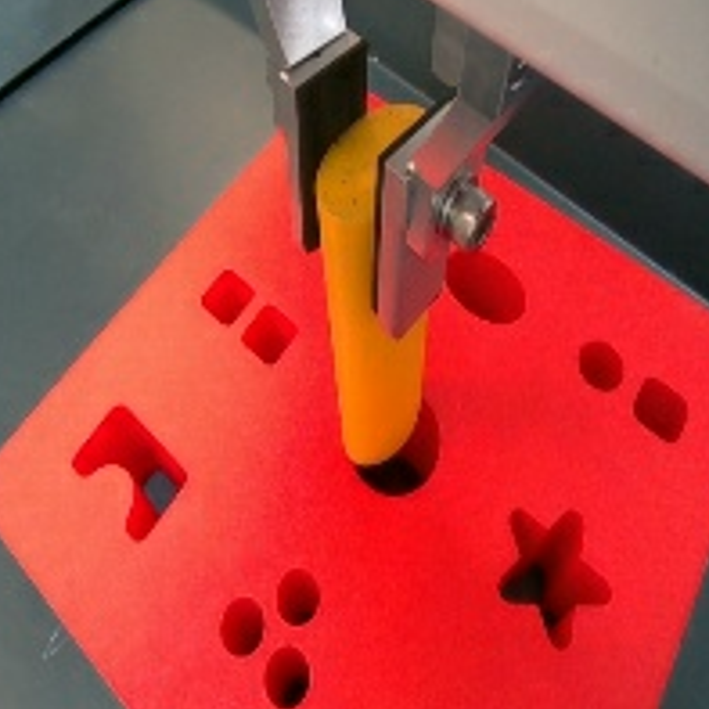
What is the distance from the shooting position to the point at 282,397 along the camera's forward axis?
0.22m

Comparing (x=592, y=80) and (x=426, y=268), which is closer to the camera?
(x=592, y=80)

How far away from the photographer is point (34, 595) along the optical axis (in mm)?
243

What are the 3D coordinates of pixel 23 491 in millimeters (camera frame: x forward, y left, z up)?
(209, 127, -39)

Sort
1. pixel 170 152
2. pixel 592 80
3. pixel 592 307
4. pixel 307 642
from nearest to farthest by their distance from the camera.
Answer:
1. pixel 592 80
2. pixel 307 642
3. pixel 592 307
4. pixel 170 152

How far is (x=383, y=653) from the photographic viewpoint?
0.18 meters

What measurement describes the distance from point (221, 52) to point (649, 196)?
282 millimetres

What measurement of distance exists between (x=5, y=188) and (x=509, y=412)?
318mm

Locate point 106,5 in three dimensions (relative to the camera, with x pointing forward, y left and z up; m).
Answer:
(0.406, 0.182, 0.192)

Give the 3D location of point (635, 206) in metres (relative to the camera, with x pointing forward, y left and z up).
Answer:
(0.305, -0.151, 0.059)

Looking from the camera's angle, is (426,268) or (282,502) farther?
(282,502)

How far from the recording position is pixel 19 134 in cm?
36.2

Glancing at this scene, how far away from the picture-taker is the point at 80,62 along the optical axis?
39.0 centimetres

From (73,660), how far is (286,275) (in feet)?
0.50

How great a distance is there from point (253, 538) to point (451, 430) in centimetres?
8.1

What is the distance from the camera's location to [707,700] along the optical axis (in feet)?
0.73

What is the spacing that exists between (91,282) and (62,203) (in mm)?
55

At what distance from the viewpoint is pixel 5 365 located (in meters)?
0.29

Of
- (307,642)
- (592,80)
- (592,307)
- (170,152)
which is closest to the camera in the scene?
(592,80)

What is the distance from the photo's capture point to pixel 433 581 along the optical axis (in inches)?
7.65

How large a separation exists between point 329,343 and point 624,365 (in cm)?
12.0

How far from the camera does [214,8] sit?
0.41 metres

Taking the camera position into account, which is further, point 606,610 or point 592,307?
point 592,307
